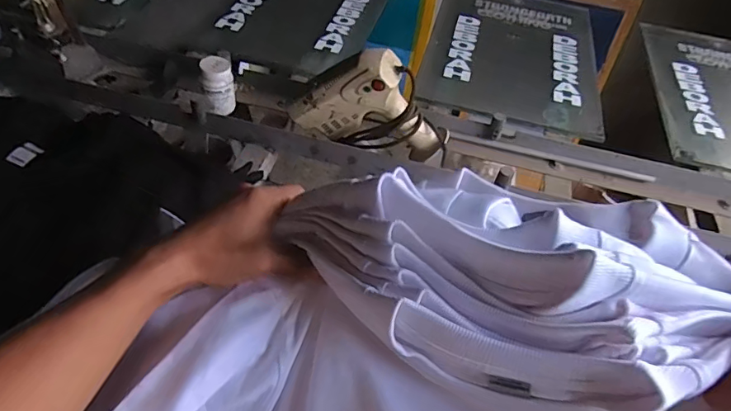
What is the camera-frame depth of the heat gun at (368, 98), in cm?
89.2
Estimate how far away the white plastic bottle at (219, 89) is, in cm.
96.9
